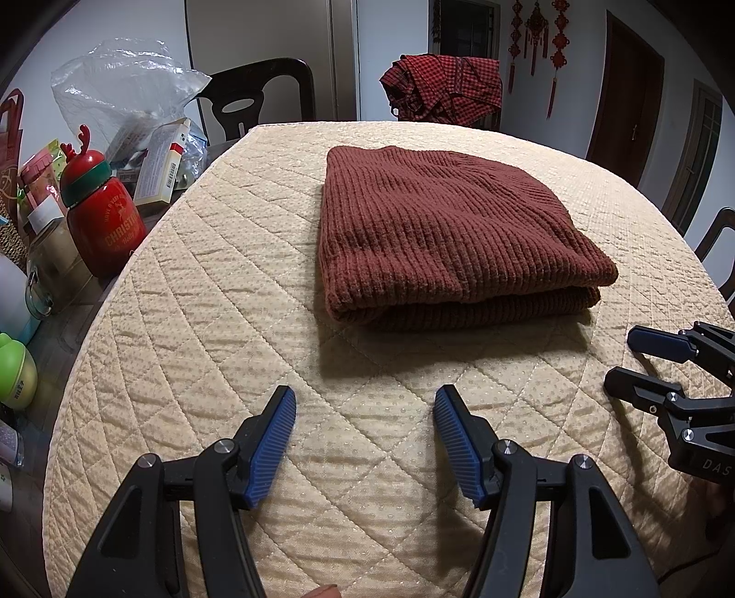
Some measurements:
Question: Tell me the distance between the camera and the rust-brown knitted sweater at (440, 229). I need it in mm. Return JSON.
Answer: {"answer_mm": 128}

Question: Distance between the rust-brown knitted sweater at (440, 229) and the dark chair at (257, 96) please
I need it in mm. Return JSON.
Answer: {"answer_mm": 698}

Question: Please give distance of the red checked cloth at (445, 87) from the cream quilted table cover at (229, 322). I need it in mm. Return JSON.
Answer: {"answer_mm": 1069}

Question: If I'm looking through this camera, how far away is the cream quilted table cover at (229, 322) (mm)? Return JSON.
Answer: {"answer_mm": 151}

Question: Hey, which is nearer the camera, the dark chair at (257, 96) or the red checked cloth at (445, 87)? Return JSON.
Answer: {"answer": "dark chair"}

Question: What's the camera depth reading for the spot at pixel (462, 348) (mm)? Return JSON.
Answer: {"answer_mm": 138}

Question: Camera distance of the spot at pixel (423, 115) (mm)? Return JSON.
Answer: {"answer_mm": 812}

